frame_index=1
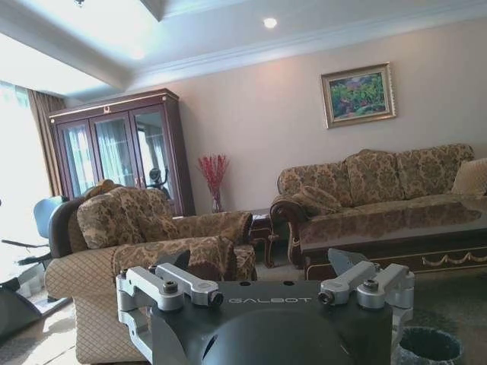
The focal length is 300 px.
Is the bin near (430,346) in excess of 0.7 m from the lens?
yes
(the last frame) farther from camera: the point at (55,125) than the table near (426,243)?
yes
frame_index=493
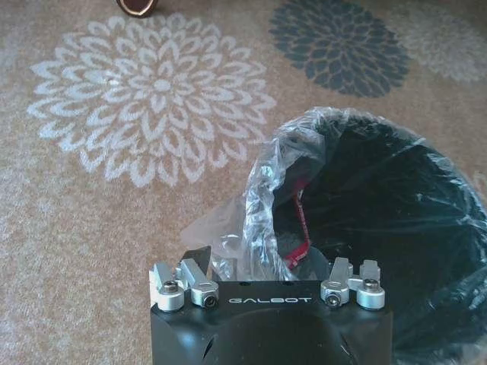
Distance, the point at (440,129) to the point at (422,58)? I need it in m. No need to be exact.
0.2
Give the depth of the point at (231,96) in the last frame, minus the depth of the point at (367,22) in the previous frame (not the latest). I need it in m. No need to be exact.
-2.8
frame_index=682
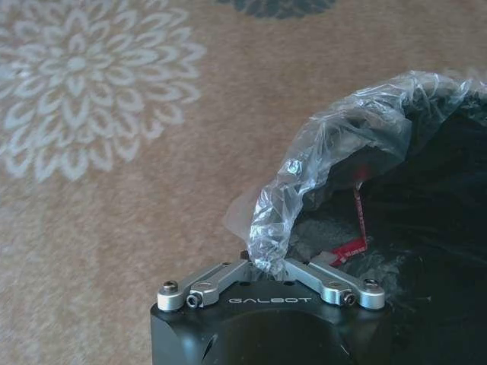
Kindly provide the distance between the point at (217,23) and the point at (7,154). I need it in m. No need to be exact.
0.4
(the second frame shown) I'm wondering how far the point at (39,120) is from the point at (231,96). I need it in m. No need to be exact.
0.3
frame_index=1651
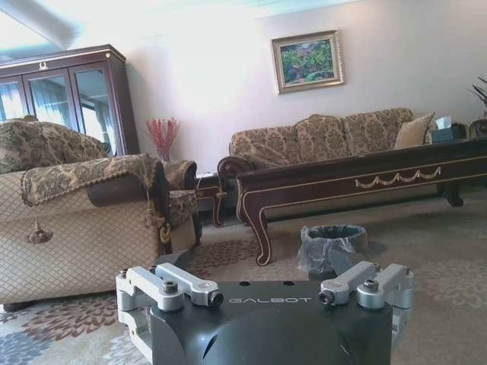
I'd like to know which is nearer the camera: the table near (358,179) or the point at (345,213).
table near (358,179)
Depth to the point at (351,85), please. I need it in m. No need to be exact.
3.5
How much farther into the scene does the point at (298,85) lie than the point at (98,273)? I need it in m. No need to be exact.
2.1
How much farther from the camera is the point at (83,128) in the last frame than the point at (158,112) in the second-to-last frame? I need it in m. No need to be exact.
2.7
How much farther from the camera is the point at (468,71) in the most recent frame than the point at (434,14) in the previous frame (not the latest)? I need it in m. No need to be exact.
2.8
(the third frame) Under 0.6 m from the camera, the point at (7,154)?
yes
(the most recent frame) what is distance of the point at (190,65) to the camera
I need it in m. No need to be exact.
3.6
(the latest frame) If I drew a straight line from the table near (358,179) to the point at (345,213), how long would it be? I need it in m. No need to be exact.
1.2
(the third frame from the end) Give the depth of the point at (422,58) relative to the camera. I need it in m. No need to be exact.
0.8
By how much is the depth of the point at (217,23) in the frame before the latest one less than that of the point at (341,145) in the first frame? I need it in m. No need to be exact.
3.0
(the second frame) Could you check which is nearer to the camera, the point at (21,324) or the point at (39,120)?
point at (21,324)
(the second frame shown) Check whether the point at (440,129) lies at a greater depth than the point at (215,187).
yes
